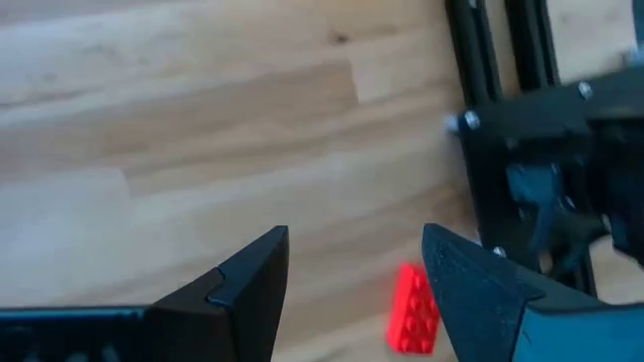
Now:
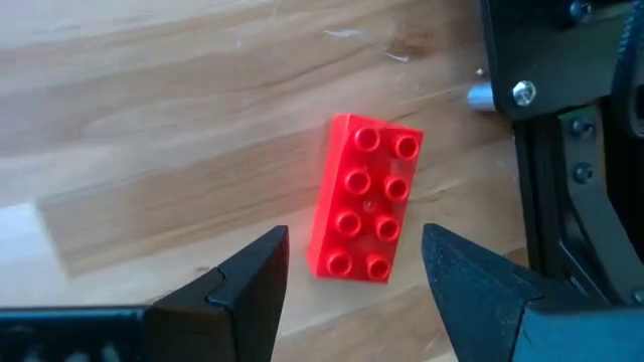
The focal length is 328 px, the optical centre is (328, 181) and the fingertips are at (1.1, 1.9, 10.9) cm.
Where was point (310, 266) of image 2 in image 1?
[389, 346]
